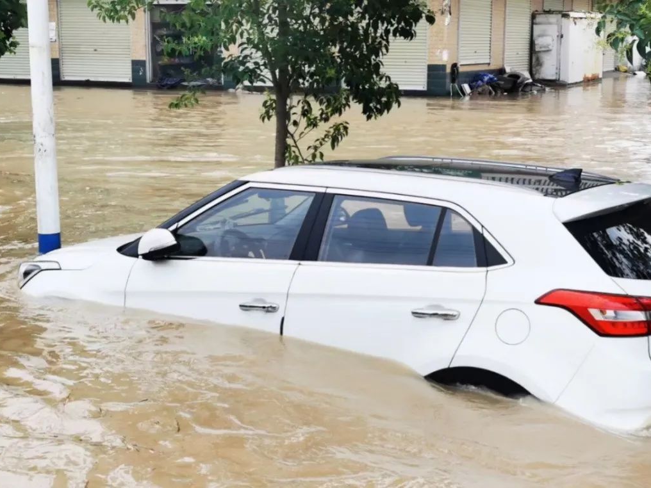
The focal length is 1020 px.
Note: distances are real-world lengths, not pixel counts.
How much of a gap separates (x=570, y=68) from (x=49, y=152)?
36.7m

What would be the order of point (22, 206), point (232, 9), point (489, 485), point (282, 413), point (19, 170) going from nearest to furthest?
1. point (489, 485)
2. point (282, 413)
3. point (232, 9)
4. point (22, 206)
5. point (19, 170)

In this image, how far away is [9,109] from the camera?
29767 mm

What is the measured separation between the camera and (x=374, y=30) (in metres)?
9.37

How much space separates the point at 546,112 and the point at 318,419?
2555 cm

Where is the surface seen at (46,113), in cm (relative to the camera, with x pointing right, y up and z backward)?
(-233, 109, -853)

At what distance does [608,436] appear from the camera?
4.58 meters

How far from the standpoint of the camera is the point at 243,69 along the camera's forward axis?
8986 mm

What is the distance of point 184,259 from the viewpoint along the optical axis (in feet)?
19.6

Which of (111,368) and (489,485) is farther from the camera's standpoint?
(111,368)

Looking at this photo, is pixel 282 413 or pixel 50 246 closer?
pixel 282 413

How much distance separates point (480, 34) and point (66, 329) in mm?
35044

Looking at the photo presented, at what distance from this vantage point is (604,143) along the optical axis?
21348mm

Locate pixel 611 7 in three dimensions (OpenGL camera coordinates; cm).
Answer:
(194, 161, -694)

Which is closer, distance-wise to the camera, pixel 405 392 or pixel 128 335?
pixel 405 392

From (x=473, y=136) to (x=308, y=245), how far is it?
17.7 meters

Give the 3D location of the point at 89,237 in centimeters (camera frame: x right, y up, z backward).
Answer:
(-261, 7, -1131)

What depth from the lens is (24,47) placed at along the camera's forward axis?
44.6 metres

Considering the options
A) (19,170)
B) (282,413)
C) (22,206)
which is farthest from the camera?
(19,170)

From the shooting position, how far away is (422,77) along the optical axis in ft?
124

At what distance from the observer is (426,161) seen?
617 centimetres

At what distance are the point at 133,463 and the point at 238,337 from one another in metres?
1.21

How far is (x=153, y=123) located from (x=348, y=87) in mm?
16575
